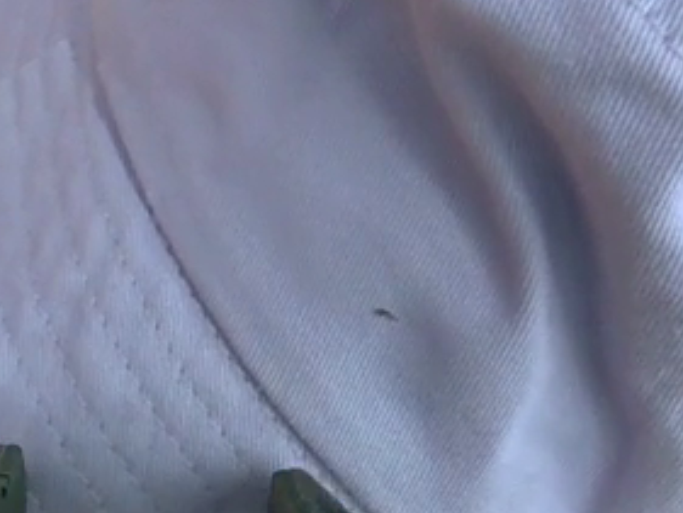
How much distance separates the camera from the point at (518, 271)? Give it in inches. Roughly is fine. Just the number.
5
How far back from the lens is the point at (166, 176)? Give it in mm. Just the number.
150
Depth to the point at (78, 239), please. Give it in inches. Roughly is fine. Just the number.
6
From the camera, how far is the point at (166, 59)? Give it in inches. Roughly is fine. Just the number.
6
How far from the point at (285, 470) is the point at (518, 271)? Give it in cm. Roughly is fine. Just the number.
4
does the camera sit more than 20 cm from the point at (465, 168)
no
